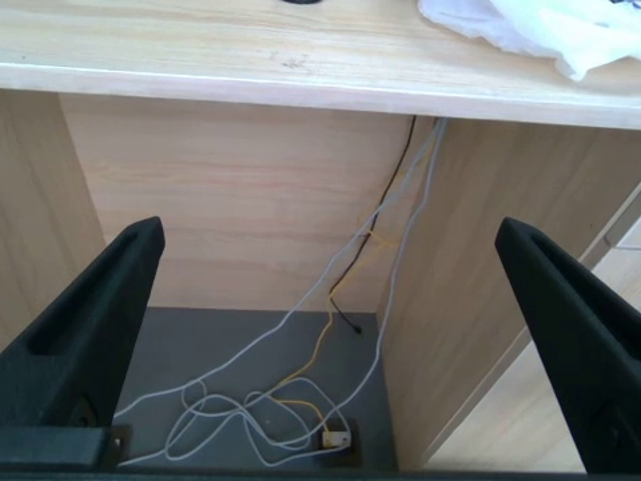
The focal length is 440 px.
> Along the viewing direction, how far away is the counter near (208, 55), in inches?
12.8 in, roughly.
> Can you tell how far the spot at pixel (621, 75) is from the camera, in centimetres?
Approximately 37.8 cm.
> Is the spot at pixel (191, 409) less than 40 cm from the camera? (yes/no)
no
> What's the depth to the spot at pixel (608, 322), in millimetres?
I'd say 99 mm.
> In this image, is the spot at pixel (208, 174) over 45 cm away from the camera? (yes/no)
yes
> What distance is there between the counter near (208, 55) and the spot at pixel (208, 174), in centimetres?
Straight line: 64.5 cm.
